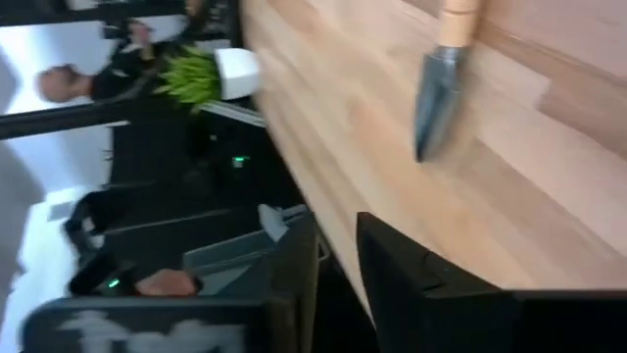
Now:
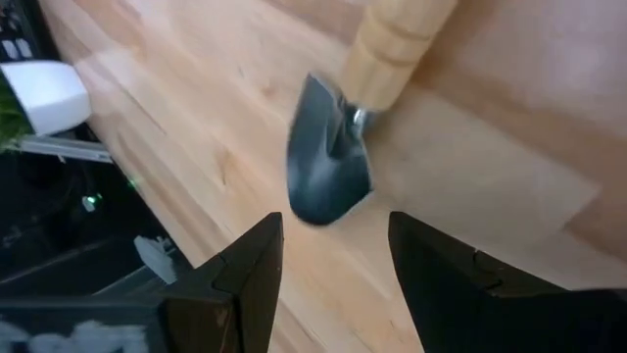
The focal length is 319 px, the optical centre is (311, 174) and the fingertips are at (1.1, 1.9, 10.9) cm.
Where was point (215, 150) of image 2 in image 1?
[348, 100]
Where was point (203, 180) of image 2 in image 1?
[334, 127]
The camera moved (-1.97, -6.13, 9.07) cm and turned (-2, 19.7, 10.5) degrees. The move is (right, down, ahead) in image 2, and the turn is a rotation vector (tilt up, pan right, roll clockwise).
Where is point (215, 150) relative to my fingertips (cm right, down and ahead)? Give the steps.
Same point in image 1: (348, 100)
Lens distortion: small
Corrected for the turn = (348, 100) rotated by (2, -19.7, -10.5) degrees = (221, 91)
Parallax in y = 91 - 150 = -59 px
Pixels from centre = 91 - 174 = -83 px
Depth = (focal length * move down - pixels from centre * move ahead) / parallax = (319 * (-6.13) - (-83) * 9.07) / (-59) = (-1955.47 - (-752.81)) / (-59) = -1202.66 / (-59) = 20.4 cm
Right of the camera = (x - centre x) * depth / focal length = (215 - 311) * 20.4 / 319 = -6.1 cm
Down from the camera = (y - centre y) * depth / focal length = (150 - 174) * 20.4 / 319 = -1.5 cm
Offset = (right, down, depth) - fingertips = (-6.1, -1.5, 20.4) - (1.1, 1.9, 10.9) = (-7.2, -3.4, 9.5) cm
Between the fingers? no
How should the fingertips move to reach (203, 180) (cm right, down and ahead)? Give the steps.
Same point in image 1: (334, 127)
Lens distortion: small
Corrected for the turn = (334, 127) rotated by (2, -19.7, -10.5) degrees = (212, 120)
Parallax in y = 120 - 180 = -60 px
Pixels from centre = 120 - 174 = -54 px
Depth = (focal length * move down - pixels from centre * move ahead) / parallax = (319 * (-6.13) - (-54) * 9.07) / (-60) = (-1955.47 - (-489.78)) / (-60) = -1465.69 / (-60) = 24.4 cm
Right of the camera = (x - centre x) * depth / focal length = (203 - 311) * 24.4 / 319 = -8.3 cm
Down from the camera = (y - centre y) * depth / focal length = (180 - 174) * 24.4 / 319 = 0.5 cm
Offset = (right, down, depth) - fingertips = (-8.3, 0.5, 24.4) - (1.1, 1.9, 10.9) = (-9.4, -1.4, 13.5) cm
Between the fingers? no
